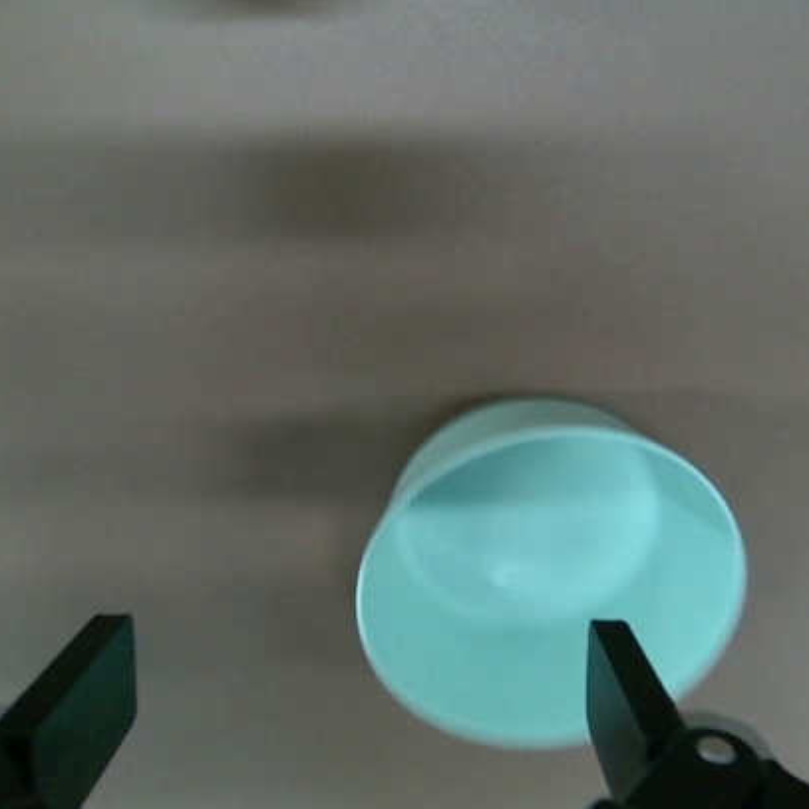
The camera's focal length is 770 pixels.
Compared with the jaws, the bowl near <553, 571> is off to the right.
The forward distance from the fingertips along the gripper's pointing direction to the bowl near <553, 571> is 12 cm.
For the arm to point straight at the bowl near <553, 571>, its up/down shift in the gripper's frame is 4 cm down.
